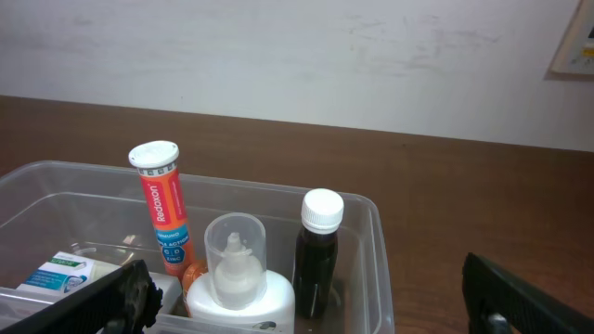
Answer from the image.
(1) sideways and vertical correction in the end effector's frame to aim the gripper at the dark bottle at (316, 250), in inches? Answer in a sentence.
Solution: The in-plane displacement from the gripper axis to the dark bottle at (316, 250) amounts to 0.6 inches to the right and 3.2 inches down.
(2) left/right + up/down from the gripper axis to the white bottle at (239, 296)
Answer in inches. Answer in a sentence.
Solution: The sideways and vertical offset from the gripper's axis to the white bottle at (239, 296) is 1.2 inches to the left and 2.5 inches down.
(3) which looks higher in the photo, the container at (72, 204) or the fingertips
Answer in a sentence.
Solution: The container at (72, 204) is higher in the photo.
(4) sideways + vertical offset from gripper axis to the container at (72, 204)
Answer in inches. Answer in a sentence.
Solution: The alignment correction needed for the container at (72, 204) in the end effector's frame is 9.1 inches to the left and 3.7 inches down.
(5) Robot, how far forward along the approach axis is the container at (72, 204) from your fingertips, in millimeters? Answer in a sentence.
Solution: To be level with the container at (72, 204), the gripper must still advance 192 millimeters.
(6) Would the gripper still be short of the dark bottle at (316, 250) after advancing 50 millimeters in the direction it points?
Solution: yes
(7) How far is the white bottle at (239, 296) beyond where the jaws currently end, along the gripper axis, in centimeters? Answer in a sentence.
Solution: The remaining forward travel before the fingers are even with the white bottle at (239, 296) is 4.8 centimeters.
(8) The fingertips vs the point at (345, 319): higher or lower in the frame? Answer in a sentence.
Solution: In the frame, the fingertips appear higher than the point at (345, 319).
